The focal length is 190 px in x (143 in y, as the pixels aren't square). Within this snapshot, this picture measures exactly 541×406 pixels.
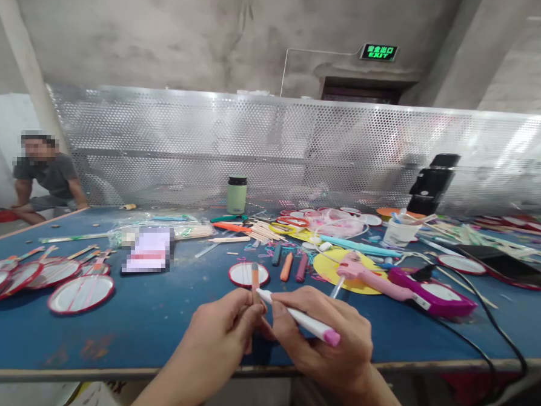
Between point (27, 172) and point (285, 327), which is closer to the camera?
point (285, 327)

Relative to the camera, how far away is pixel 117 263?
0.320 meters

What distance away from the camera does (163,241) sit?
0.386 m

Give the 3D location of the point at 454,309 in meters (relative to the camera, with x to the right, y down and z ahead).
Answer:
(0.261, 0.205, 0.298)

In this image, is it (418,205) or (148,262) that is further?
(418,205)

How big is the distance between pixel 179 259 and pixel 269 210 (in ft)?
1.528

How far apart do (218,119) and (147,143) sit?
260 millimetres

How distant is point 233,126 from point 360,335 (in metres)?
0.720

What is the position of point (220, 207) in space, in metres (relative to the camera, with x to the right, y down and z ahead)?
(-0.207, 0.027, 0.751)

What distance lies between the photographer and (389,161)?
84.9cm

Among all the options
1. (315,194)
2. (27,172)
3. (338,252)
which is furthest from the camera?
(27,172)

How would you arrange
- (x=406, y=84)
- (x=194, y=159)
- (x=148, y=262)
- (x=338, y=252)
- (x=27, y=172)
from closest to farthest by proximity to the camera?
(x=148, y=262) → (x=338, y=252) → (x=194, y=159) → (x=27, y=172) → (x=406, y=84)

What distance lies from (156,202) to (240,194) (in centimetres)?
38.9

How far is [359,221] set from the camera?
1.884ft

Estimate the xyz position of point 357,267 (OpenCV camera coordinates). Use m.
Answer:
(0.157, 0.157, 0.363)

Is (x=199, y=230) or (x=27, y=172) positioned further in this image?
(x=27, y=172)

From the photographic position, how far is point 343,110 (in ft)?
2.288

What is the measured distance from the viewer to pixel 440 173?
2.479ft

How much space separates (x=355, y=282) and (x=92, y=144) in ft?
2.865

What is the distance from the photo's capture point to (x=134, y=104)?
0.532 metres

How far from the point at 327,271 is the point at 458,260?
0.330m

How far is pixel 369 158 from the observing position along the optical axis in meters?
0.838

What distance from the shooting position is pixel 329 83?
218.8 centimetres
